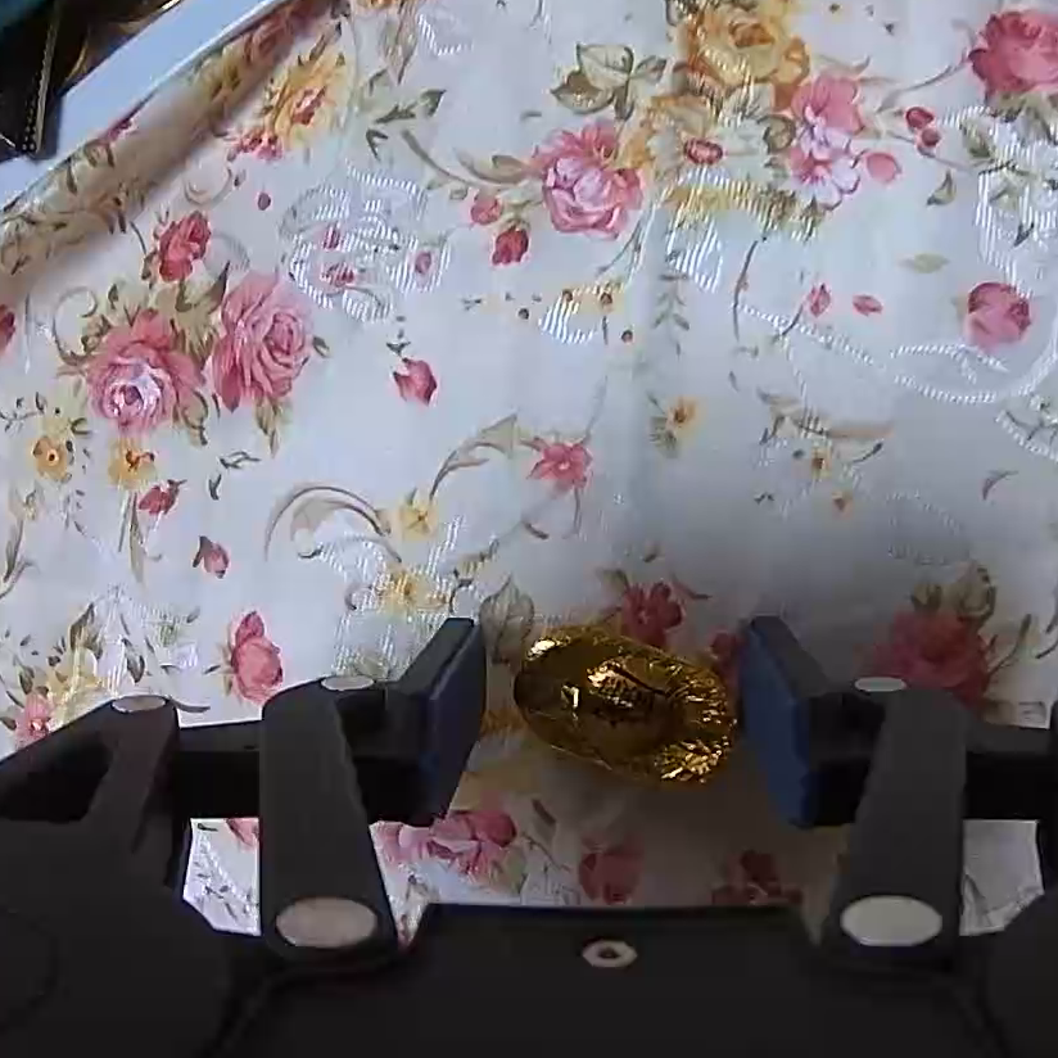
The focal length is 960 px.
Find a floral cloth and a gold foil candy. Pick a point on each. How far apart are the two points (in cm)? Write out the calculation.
Floral cloth: pixel (733, 249), depth ≈ 18.2 cm
Gold foil candy: pixel (624, 720), depth ≈ 16.4 cm
Offset across the image ≈ 8.8 cm
Depth offset = 18.2 - 16.4 = 1.8 cm
Total distance = sqrt(offset across the image^2 + depth offset^2) = sqrt(8.8^2 + 1.8^2) = 9.0 cm
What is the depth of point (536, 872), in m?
0.17
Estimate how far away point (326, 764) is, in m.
0.08
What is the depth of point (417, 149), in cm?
19.3
